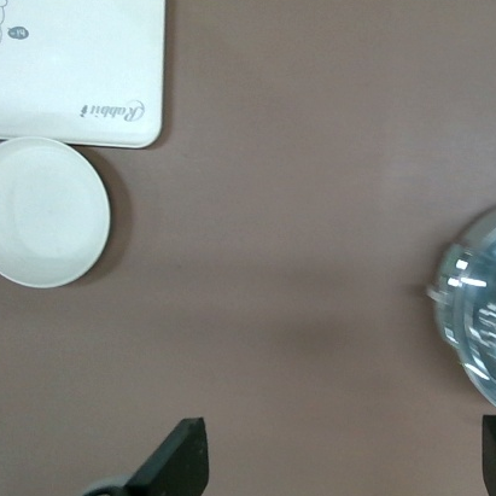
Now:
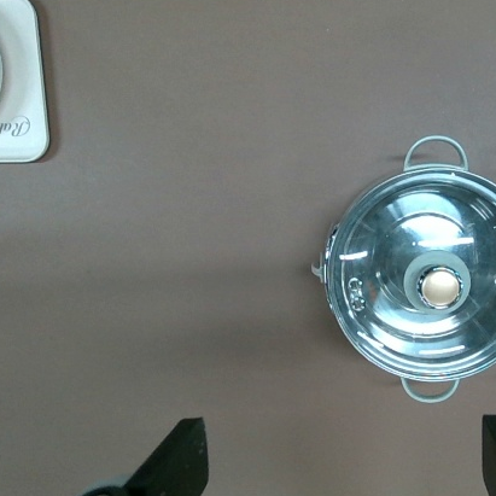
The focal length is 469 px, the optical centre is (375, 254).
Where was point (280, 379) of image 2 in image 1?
[367, 404]
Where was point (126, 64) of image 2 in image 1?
[249, 56]
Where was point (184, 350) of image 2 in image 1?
[269, 361]
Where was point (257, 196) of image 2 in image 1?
[368, 207]
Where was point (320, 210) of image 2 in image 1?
[434, 229]
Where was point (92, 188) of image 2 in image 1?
[196, 181]
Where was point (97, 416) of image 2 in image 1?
[169, 420]
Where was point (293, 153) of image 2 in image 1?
[413, 166]
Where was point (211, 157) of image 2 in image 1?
[325, 161]
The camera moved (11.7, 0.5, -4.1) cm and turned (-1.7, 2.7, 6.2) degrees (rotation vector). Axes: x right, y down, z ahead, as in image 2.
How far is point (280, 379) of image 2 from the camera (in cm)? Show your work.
Same point in image 1: (367, 404)
Lens distortion: small
With the camera's turn undone = (367, 404) rotated by (1.7, -2.7, -6.2) degrees = (360, 390)
Shift in x = 360 - 280 = 80 px
Pixels from centre = 360 - 375 = -15 px
Depth = (focal length × move right - pixels from centre × move ahead) / shift = (469 × 11.7 - (-15) × (-4.1)) / 80 = (5487.3 - 61.5) / 80 = 5425.8 / 80 = 67.8 cm
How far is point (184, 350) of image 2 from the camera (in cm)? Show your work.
Same point in image 1: (269, 361)
Lens distortion: small
With the camera's turn undone = (269, 361) rotated by (1.7, -2.7, -6.2) degrees = (258, 360)
Shift in x = 258 - 184 = 74 px
Pixels from centre = 258 - 375 = -117 px
Depth = (focal length × move right - pixels from centre × move ahead) / shift = (469 × 11.7 - (-117) × (-4.1)) / 74 = (5487.3 - 479.7) / 74 = 5007.6 / 74 = 67.7 cm
